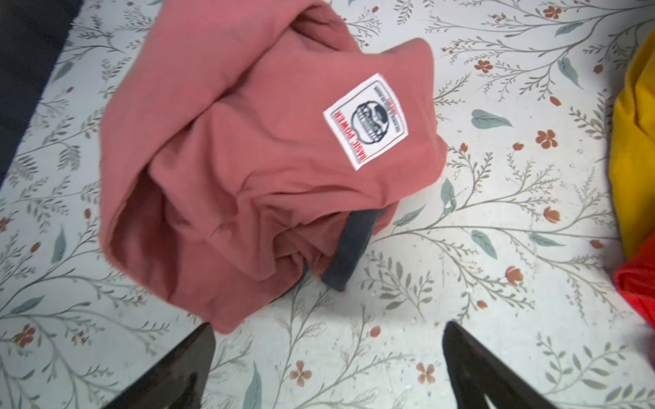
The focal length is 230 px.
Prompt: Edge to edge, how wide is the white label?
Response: About 0.043 m

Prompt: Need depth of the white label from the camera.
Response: About 0.135 m

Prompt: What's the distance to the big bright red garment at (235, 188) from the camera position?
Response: About 0.147 m

